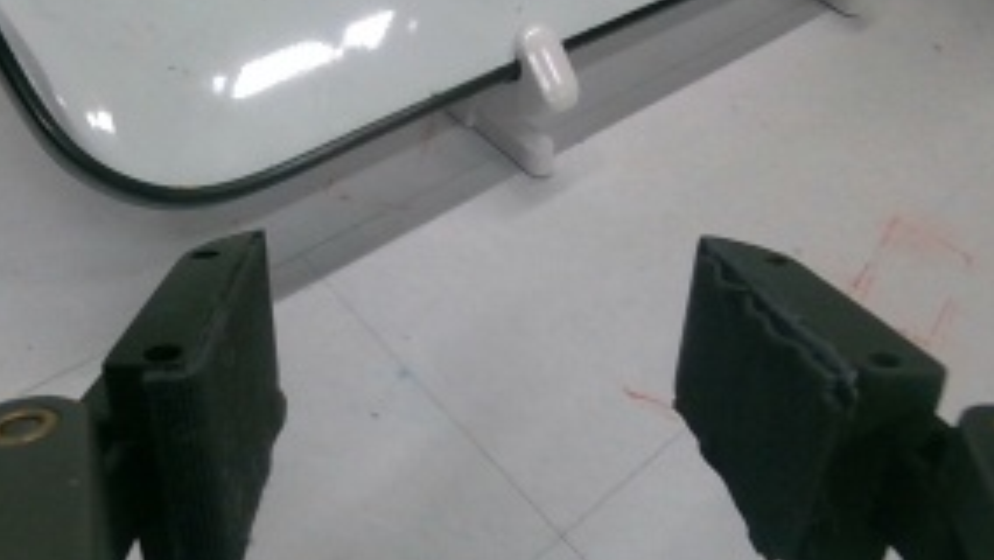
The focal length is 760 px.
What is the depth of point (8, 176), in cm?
19.4
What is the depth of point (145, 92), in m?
0.149
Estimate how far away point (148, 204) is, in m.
0.151
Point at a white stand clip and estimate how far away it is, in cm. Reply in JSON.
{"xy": [502, 113], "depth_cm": 21.0}
